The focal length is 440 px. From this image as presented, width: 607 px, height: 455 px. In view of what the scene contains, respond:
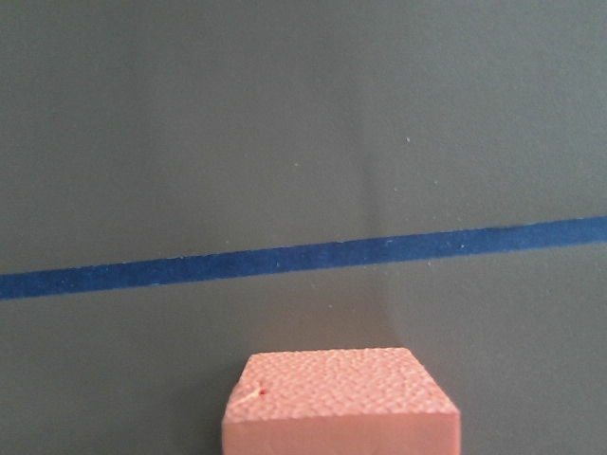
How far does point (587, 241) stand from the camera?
0.541 ft

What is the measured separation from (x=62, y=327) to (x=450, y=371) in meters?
0.149

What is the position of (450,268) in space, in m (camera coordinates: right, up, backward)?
(0.055, -0.015, -0.166)

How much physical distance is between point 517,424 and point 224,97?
0.544 feet

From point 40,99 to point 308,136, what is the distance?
106 mm

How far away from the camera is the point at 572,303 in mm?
165

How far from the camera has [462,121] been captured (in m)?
0.167

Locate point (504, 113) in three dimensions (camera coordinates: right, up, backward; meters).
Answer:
(0.076, 0.044, -0.166)

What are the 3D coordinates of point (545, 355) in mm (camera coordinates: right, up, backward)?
(90, -47, -164)

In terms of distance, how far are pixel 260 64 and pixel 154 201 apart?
0.066m

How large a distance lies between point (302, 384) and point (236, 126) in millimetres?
97

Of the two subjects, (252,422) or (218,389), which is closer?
(252,422)

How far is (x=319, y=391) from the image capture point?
125 mm

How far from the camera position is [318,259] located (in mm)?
167

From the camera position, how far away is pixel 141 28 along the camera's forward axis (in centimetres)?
17.1

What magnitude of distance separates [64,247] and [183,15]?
0.331ft

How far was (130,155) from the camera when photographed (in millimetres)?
170

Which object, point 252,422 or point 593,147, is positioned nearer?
point 252,422

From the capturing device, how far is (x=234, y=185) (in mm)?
169

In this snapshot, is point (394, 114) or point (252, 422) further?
point (394, 114)

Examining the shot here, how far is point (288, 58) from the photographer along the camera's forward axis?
0.169 metres
